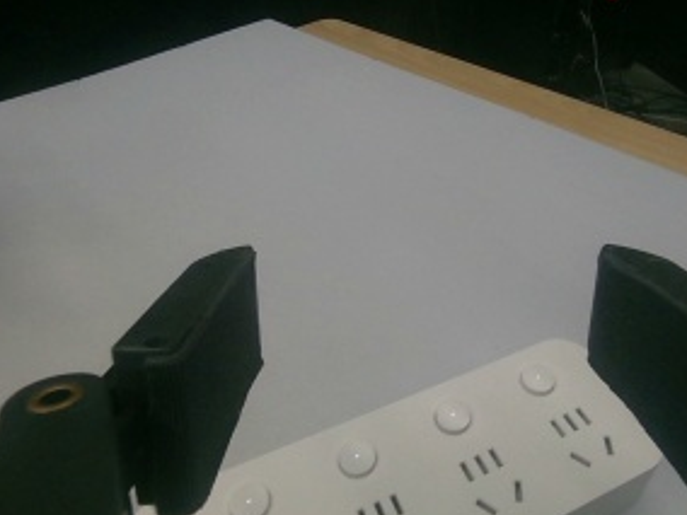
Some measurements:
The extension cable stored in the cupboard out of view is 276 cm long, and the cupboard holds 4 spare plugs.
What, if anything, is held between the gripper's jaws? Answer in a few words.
Nothing, they look empty
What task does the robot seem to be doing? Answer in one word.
Reaching
Tell me by how much the surface at (x=313, y=293) is farther from the camera than the surface at (x=172, y=492). Use inches. Reply in plain English.
Just about 9.5 in.
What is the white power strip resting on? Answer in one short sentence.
The power strip is resting on a table with a pale grey surface.
The surface at (x=426, y=342) is how far from the camera? Use inches. Reply in plain English.
I'd say 11.0 in.
Which is the closer of the two, the power strip seen at (x=439, y=465) or the surface at (x=586, y=218)? Reply in plain English.
Looks like the power strip seen at (x=439, y=465).
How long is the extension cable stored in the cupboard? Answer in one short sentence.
The extension cable in the cupboard is 276 cm long.
